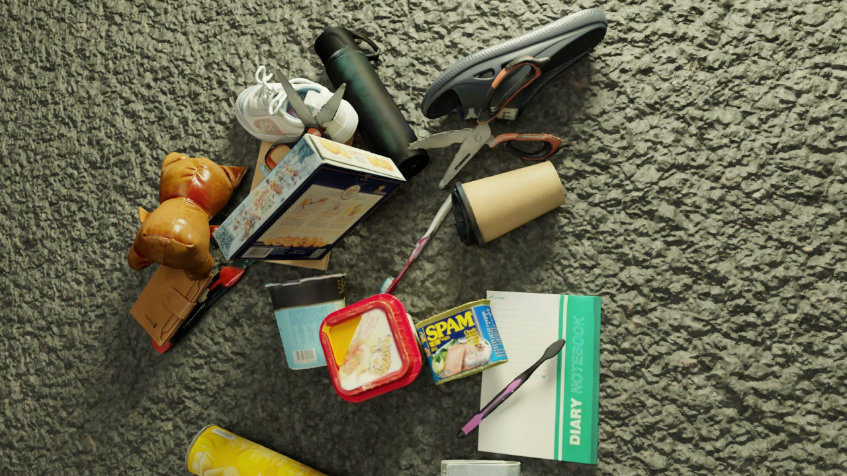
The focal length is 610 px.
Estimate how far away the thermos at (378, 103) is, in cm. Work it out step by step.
Edge pixels: (333, 26), (410, 178)
True span across the view ≈ 24.6 cm
Span in pixels = √((410 − 333)² + (178 − 26)²) = 170 px
Distance = focal length × true span ÷ span in pixels = 610 × 24.6 ÷ 170 = 88.3 cm
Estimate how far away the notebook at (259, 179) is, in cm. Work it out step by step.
Edge pixels: (352, 137), (325, 270)
True span across the view ≈ 20.3 cm
Span in pixels = √((352 − 325)² + (270 − 137)²) = 136 px
Distance = focal length × true span ÷ span in pixels = 610 × 20.3 ÷ 136 = 91.1 cm
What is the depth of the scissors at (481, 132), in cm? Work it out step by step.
Edge pixels: (430, 149), (542, 57)
True span across the view ≈ 18.9 cm
Span in pixels = √((542 − 430)² + (149 − 57)²) = 145 px
Distance = focal length × true span ÷ span in pixels = 610 × 18.9 ÷ 145 = 79.5 cm
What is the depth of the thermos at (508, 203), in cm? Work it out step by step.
Edge pixels: (454, 217), (564, 190)
True span across the view ≈ 14.7 cm
Span in pixels = √((564 − 454)² + (217 − 190)²) = 113 px
Distance = focal length × true span ÷ span in pixels = 610 × 14.7 ÷ 113 = 79.4 cm
